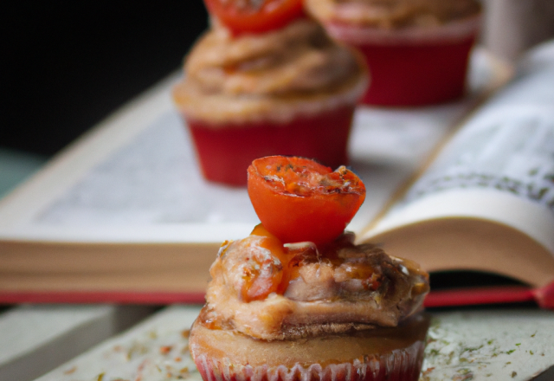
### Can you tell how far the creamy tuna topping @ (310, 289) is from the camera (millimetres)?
Somewhere near 241 mm.

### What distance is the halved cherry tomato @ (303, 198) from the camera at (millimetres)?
About 237 mm from the camera.

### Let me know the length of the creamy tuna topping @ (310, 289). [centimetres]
It comes to about 5.5 cm.

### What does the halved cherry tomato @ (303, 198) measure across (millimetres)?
28 mm or so.

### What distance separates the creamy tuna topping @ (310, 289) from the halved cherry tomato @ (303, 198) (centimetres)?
Around 2.3 cm.

